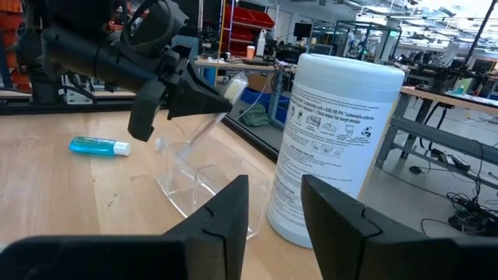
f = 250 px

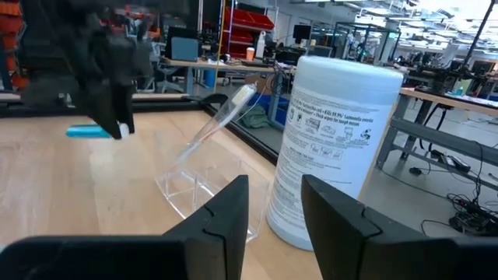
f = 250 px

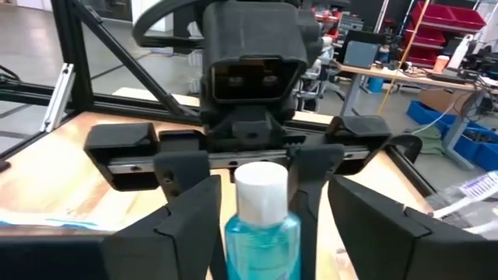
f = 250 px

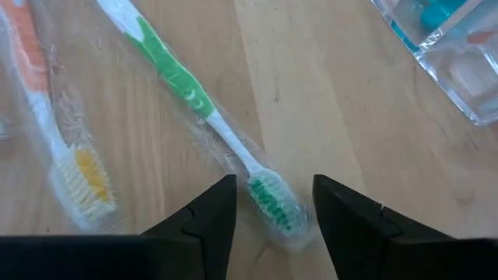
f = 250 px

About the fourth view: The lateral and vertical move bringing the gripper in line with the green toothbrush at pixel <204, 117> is 0.032 metres to the left and 0.025 metres up.
